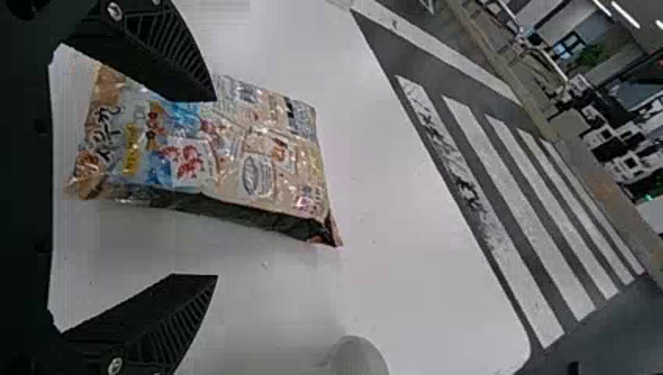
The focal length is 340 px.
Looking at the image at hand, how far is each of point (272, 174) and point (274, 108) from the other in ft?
0.268

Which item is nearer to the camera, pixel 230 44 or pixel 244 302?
pixel 244 302

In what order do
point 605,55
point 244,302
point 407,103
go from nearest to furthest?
point 244,302 → point 407,103 → point 605,55

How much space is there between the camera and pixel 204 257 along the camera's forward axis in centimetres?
25.9

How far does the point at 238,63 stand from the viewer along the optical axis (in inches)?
16.63

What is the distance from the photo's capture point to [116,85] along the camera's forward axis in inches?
9.45

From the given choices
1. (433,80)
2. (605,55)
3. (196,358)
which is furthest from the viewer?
(605,55)

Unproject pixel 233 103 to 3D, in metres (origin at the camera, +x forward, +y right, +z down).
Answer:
(0.290, -0.088, -0.070)

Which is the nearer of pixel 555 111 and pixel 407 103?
pixel 407 103

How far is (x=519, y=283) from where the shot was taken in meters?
2.220

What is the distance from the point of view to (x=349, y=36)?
69.5 cm

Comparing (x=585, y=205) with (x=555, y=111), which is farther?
(x=555, y=111)

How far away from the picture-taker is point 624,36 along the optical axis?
1129.0 cm

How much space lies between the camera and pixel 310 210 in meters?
0.295

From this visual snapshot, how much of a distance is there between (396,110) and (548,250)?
286.6cm

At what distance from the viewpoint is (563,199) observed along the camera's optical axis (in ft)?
13.433

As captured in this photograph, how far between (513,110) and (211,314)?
5.909 metres

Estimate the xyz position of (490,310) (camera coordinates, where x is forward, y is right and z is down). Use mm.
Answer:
(456, 207, 168)

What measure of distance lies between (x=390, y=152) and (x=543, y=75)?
10404mm

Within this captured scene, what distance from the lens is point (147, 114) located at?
0.229 meters

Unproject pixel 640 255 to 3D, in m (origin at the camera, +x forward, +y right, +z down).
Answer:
(4.950, 4.458, 1.023)

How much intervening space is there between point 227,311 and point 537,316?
2416 millimetres

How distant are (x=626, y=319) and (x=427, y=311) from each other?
389.2 centimetres
